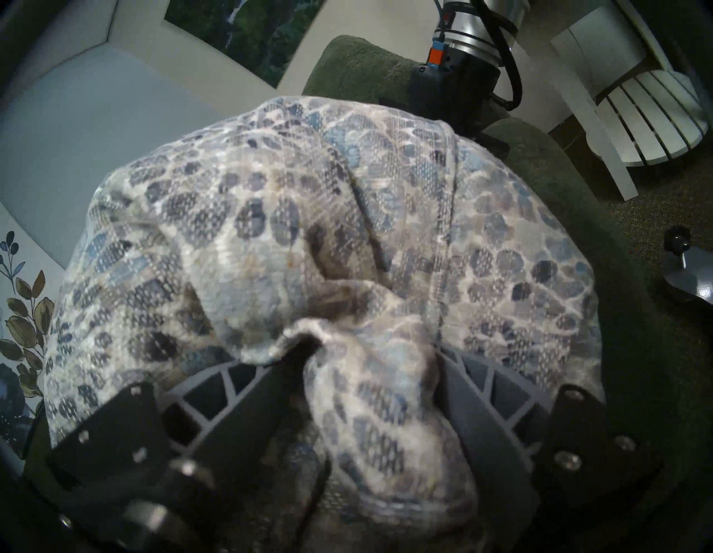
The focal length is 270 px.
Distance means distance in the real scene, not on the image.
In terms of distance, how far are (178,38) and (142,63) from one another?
342mm

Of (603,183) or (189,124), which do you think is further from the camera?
(189,124)

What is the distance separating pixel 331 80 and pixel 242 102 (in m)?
1.33

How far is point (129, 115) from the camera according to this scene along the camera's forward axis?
108.3 centimetres

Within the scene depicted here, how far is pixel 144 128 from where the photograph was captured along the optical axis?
110.8 centimetres

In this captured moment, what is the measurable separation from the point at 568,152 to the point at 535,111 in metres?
0.25

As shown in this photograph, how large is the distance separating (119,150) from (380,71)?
4.230 feet

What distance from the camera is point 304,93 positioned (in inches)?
17.49

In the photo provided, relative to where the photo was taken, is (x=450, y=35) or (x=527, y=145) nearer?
(x=450, y=35)

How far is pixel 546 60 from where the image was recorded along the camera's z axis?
18.56 inches

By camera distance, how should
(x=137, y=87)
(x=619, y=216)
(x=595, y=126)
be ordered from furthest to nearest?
(x=137, y=87)
(x=619, y=216)
(x=595, y=126)

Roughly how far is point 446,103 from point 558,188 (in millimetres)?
146

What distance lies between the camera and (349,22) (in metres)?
1.01

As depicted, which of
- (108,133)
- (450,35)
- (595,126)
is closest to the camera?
(450,35)

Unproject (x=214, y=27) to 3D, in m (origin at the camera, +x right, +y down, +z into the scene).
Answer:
(-0.718, -1.265, 1.082)

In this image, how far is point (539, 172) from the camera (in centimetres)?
26.9

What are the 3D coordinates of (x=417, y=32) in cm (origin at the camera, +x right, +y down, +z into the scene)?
(25.7, -103.1, 97.7)

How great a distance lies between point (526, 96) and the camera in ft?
3.34

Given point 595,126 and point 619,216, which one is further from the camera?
point 619,216

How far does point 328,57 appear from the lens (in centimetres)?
40.7

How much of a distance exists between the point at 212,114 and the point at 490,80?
1706 millimetres

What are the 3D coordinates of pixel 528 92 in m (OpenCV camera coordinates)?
(0.744, -0.797, 1.005)

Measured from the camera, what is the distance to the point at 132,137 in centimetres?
105.3
